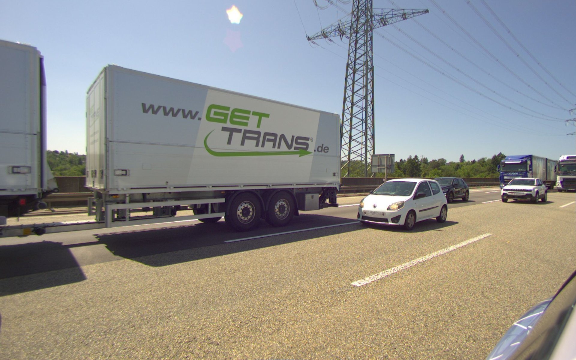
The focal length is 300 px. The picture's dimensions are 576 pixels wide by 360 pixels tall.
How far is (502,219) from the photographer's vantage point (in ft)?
34.5

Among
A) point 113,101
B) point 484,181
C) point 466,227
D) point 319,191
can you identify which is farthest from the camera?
point 484,181

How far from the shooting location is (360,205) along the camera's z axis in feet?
30.1

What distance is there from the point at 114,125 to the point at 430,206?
8.88 metres

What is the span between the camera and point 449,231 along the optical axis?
8.27 m

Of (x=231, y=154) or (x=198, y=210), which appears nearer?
(x=231, y=154)

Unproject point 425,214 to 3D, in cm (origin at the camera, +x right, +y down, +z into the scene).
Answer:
(433, 113, 914)

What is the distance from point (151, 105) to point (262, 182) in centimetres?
340

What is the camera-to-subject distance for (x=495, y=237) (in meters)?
7.51

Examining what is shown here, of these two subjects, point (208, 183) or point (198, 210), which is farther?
point (198, 210)

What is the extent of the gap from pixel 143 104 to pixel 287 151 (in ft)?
13.7

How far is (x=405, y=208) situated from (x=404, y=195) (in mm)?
482

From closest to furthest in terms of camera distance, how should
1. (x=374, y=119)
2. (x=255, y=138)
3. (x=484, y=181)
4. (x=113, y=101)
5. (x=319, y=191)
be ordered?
(x=113, y=101) → (x=255, y=138) → (x=319, y=191) → (x=484, y=181) → (x=374, y=119)

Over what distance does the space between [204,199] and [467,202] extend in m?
16.7

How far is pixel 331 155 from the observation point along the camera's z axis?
10.3 m

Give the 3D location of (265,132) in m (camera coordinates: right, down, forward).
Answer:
(-0.54, -1.21, 8.45)

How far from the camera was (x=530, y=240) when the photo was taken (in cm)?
708

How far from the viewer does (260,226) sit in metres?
9.03

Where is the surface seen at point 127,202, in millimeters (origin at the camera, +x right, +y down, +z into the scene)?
(-3796, 593, 7200)

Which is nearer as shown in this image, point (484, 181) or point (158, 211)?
point (158, 211)

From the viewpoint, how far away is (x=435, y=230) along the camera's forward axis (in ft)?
27.3

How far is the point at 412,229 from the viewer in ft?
28.1

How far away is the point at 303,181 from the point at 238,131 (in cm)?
284
